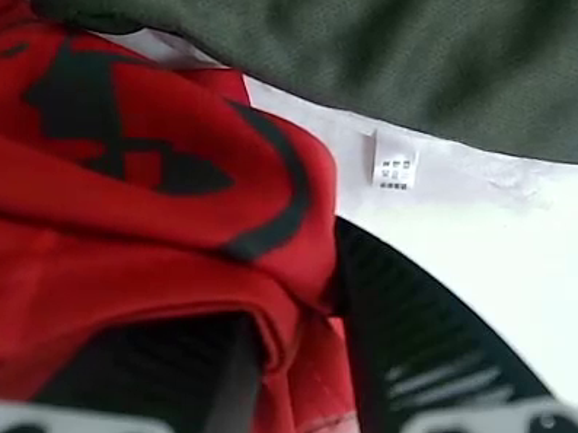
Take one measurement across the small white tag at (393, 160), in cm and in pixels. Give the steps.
True size ≈ 1.3 cm
Endpoints: (374, 159), (416, 163)
Apparent size = √((416 - 374)² + (163 - 159)²) = 42 px
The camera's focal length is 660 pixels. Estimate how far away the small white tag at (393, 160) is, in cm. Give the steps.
Depth = focal length × true size / apparent size = 660 × 1.3 / 42 = 20.4 cm
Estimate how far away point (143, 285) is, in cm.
10.3
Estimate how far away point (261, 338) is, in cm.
11.1
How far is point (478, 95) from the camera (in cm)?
16.9
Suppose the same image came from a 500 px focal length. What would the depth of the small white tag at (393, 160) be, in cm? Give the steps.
Depth = focal length × true size / apparent size = 500 × 1.3 / 42 = 15.5 cm
